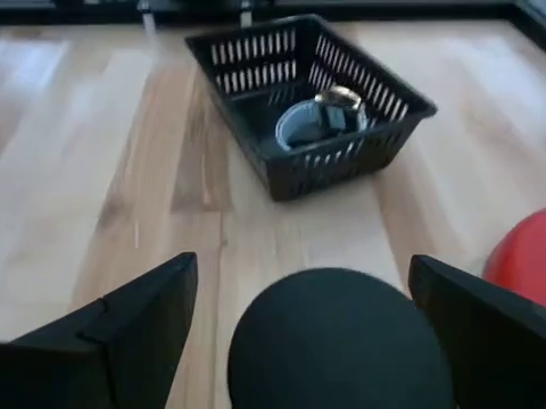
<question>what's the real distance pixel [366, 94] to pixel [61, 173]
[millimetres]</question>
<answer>219 millimeters</answer>
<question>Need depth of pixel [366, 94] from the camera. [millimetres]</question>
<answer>263 millimeters</answer>
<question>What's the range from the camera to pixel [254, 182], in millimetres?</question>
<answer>250 millimeters</answer>
